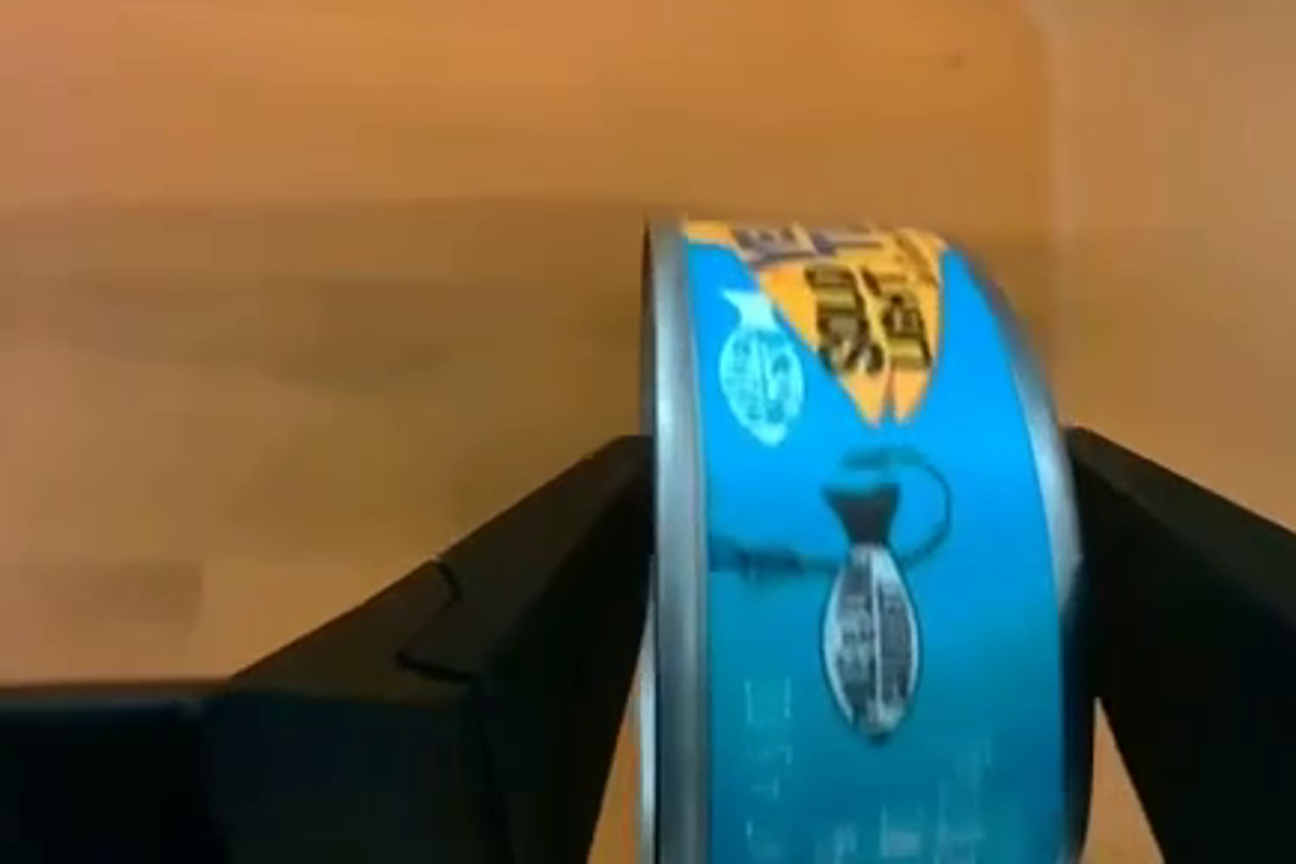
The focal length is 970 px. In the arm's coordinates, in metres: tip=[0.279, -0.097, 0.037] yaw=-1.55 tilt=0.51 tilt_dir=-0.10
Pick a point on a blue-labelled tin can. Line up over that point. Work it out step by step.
Blue-labelled tin can: pixel (859, 549)
Going straight down, the gripper lands at: (871, 483)
Error right in the image ≈ -0.005 m
Error up in the image ≈ -0.005 m
Image right, in the arm's axes = (cos(yaw), sin(yaw)) = (cos(-1.55), sin(-1.55)) = (0.021, -1.000)
Image up, in the arm's axes = (-sin(yaw), cos(yaw)) = (1.000, 0.021)
Move = error right × image right + error up × image up = -0.005 × (0.021, -1.000) + (-0.005) × (1.000, 0.021) = (-0.005, 0.005) m
New position = tip + move = (0.279, -0.097) + (-0.005, 0.005) = (0.274, -0.092) m
Length of the move = √((-0.005)² + 0.005²) = 0.007 m
Lined up before moving (within 0.02 m)? 0.007 < 0.02, so yes
